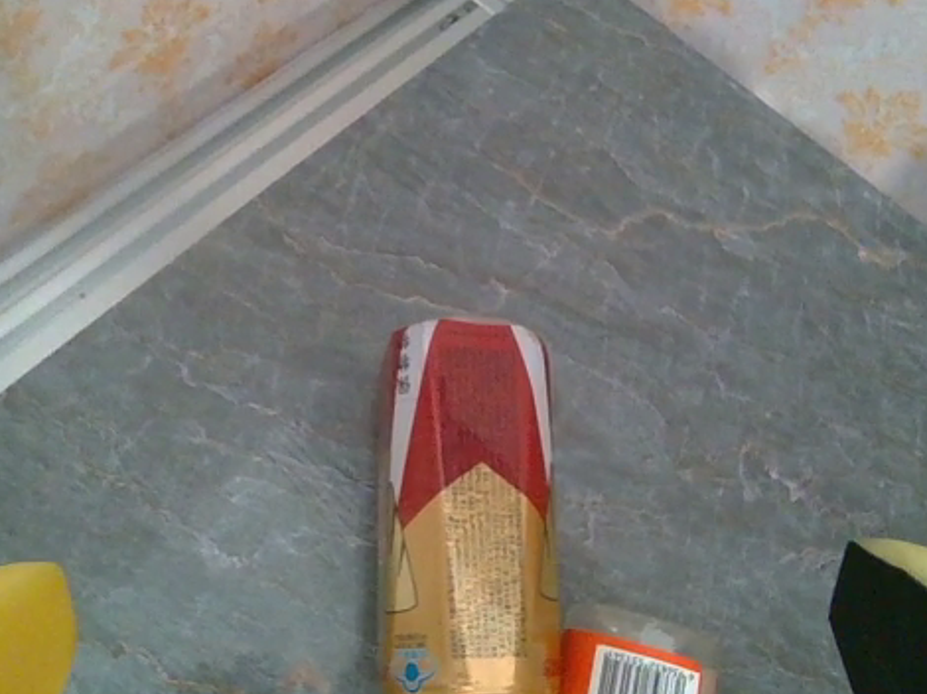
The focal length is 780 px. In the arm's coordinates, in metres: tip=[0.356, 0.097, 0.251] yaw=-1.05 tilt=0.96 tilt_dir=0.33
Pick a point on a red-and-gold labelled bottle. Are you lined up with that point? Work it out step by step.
Red-and-gold labelled bottle: pixel (470, 539)
Where the gripper would land, going straight down: (293, 664)
Error right in the picture ≈ 0.053 m
Error up in the picture ≈ 0.038 m
Picture right, in the arm's axes = (cos(yaw), sin(yaw)) = (cos(-1.05), sin(-1.05)) = (0.498, -0.867)
Picture up, in the arm's axes = (-sin(yaw), cos(yaw)) = (0.867, 0.498)
Move = error right × picture right + error up × picture up = 0.053 × (0.498, -0.867) + 0.038 × (0.867, 0.498) = (0.059, -0.027) m
Goal = tip + move = (0.356, 0.097) + (0.059, -0.027) = (0.415, 0.070) m
Length of the move = √(0.059² + (-0.027)²) = 0.065 m
Lined up (within 0.02 m)? 0.065 ≥ 0.02, so no
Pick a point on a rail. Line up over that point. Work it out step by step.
Rail: pixel (117, 265)
Where the gripper would land, going straight down: (293, 664)
Error right in the picture ≈ -0.096 m
Error up in the picture ≈ 0.167 m
Picture right, in the arm's axes = (cos(yaw), sin(yaw)) = (cos(-1.05), sin(-1.05)) = (0.498, -0.867)
Picture up, in the arm's axes = (-sin(yaw), cos(yaw)) = (0.867, 0.498)
Move = error right × picture right + error up × picture up = -0.096 × (0.498, -0.867) + 0.167 × (0.867, 0.498) = (0.097, 0.166) m
Goal = tip + move = (0.356, 0.097) + (0.097, 0.166) = (0.453, 0.263) m
Length of the move = √(0.097² + 0.166²) = 0.192 m
Already lined up (within 0.02 m)? 0.192 ≥ 0.02, so no
